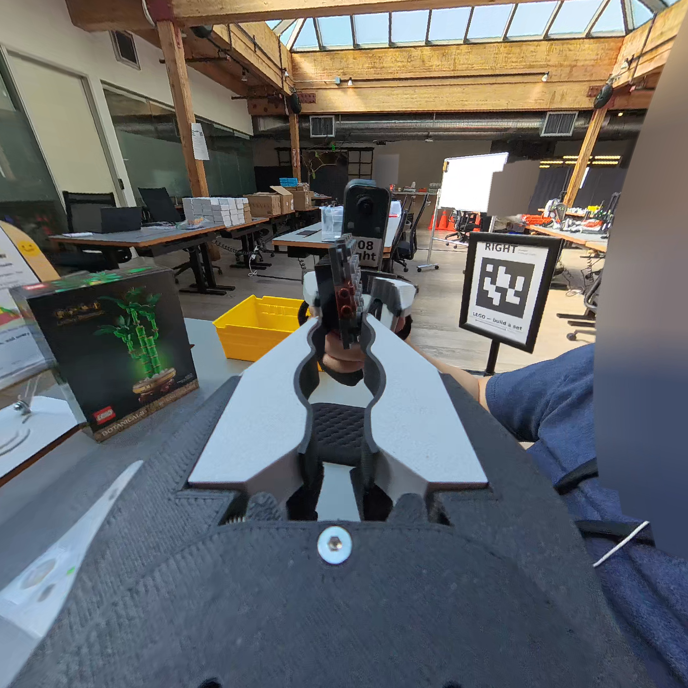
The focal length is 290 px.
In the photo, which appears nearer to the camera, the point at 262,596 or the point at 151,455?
the point at 262,596

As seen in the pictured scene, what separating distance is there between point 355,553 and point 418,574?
10 mm

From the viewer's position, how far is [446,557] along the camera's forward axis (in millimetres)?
49

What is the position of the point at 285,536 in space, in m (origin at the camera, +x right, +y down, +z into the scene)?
(-0.010, 0.034, 0.051)

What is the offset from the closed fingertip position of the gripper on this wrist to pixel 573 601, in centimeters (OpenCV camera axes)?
(3.8, 5.6, -10.6)

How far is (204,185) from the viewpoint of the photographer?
14.187 ft

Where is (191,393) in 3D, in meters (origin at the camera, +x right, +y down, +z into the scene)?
(-0.324, 0.105, 0.612)

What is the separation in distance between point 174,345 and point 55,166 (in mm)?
5117

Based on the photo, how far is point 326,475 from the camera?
45.4 centimetres

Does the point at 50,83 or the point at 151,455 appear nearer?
the point at 151,455

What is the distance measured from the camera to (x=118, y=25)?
3.586 m

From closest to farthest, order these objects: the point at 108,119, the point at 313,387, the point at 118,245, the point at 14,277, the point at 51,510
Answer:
the point at 313,387 < the point at 51,510 < the point at 14,277 < the point at 118,245 < the point at 108,119

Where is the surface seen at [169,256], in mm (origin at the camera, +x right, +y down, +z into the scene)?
(-2855, -1429, 4727)

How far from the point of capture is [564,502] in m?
0.276

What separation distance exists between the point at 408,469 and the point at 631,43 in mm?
8689

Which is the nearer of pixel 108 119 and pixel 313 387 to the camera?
pixel 313 387

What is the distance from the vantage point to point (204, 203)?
3.086m

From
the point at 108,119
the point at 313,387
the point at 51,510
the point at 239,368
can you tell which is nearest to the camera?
the point at 313,387

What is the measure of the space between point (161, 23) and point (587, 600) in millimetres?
5694

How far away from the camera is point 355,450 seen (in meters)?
0.473

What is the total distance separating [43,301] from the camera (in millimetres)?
377

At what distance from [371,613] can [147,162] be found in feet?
22.296

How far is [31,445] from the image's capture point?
47.7cm

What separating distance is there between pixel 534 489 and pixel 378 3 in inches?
189.45

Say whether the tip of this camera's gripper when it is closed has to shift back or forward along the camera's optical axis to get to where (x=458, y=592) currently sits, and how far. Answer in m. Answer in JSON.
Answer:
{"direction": "back", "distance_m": 0.108}

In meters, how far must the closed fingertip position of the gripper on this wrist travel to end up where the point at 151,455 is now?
0.490

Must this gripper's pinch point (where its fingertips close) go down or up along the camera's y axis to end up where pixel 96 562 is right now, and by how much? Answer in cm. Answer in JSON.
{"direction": "down", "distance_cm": 5.3}
